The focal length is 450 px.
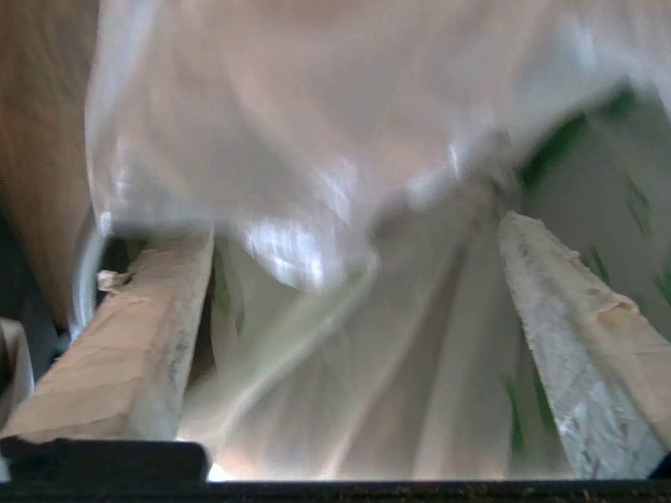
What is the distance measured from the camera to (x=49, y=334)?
0.592 metres

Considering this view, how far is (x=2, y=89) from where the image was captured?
380 millimetres

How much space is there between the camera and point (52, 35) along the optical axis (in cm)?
34.6

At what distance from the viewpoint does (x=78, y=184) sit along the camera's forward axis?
18.34 inches

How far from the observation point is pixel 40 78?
0.372 m

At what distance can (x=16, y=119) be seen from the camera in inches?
15.78

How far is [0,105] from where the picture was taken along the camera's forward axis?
0.391 meters

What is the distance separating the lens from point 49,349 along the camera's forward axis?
1.940ft

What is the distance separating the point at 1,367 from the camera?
1.592ft
